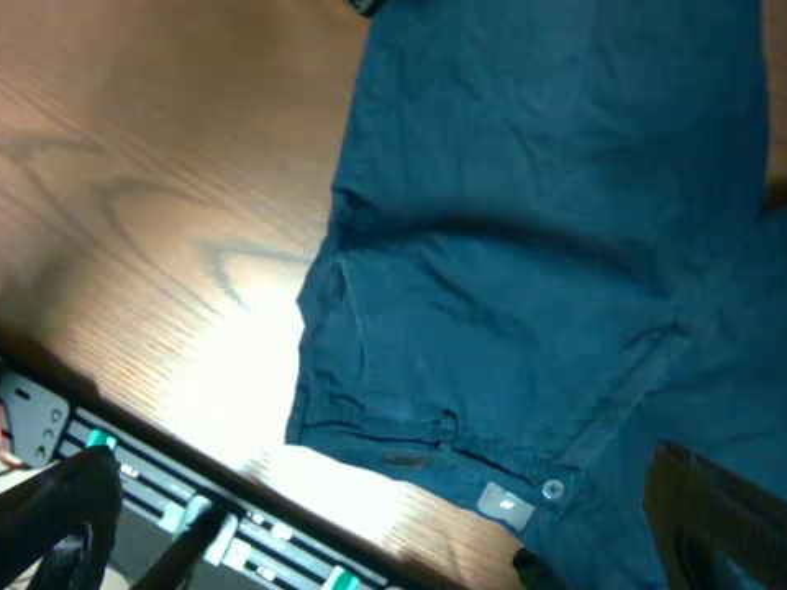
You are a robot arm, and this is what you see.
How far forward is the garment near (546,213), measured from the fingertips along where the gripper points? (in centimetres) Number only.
31.3

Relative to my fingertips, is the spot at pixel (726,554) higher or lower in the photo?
lower

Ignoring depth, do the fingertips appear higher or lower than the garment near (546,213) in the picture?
lower

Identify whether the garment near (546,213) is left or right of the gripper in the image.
right

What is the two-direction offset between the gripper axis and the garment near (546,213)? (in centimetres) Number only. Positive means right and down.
[12.4, 4.0]

